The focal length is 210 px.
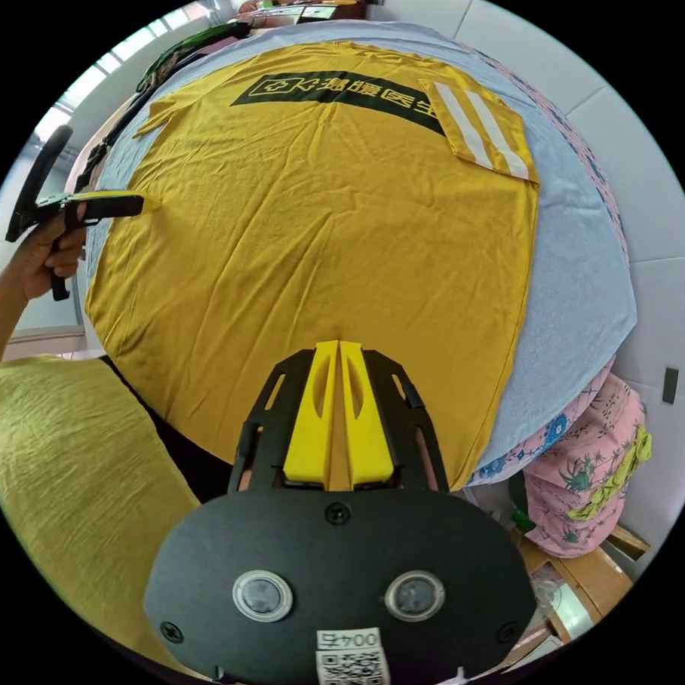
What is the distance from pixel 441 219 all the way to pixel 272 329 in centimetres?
20.4

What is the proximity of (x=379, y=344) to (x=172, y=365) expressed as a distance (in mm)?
234

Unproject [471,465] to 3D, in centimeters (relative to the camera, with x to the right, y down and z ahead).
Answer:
(15.4, 14.3, 19.5)

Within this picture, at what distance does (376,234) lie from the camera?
187 millimetres

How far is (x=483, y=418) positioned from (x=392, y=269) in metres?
0.187

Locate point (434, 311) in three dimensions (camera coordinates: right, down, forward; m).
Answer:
(0.089, -0.031, 0.191)

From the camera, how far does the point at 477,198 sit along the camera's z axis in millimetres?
183

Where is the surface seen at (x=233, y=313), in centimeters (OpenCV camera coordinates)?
(-10.8, -3.0, 19.3)

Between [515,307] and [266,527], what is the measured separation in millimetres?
276

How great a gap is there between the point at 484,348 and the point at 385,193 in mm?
189

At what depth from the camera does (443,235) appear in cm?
18.6

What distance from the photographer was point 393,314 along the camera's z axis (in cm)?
19.2

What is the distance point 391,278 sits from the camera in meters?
0.190

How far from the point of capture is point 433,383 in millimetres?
195

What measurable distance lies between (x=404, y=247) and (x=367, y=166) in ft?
0.342

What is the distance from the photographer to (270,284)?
191 mm

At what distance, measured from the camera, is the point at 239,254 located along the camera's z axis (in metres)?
0.190

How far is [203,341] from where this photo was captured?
195 mm
